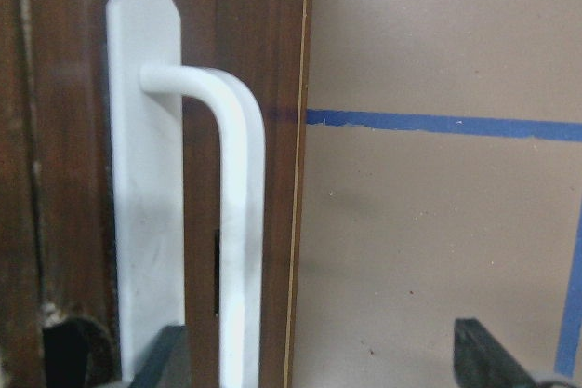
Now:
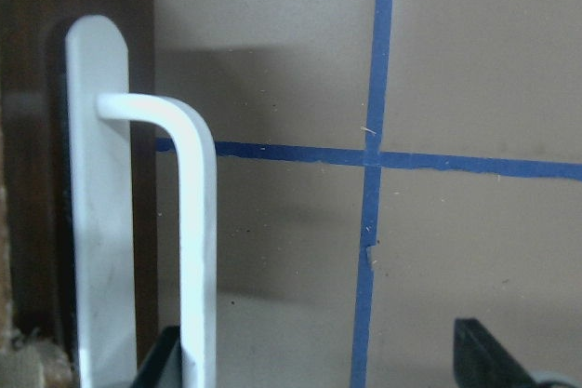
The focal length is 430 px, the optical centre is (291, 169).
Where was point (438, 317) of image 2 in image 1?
out of view
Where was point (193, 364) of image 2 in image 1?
moved
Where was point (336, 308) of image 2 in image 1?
[540, 306]
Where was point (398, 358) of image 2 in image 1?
out of view
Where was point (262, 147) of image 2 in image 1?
[459, 120]
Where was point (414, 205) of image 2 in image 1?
out of view
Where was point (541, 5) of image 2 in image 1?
out of view
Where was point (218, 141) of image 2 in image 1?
[404, 114]
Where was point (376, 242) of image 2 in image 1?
out of view
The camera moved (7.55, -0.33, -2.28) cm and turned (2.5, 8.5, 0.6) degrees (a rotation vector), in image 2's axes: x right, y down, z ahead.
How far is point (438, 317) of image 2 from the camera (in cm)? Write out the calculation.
In image 1: out of view, so can't triangulate
Depth ~ 26.6 cm
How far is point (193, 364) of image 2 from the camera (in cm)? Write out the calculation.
In image 1: it moved, so can't triangulate
Depth ~ 13.1 cm
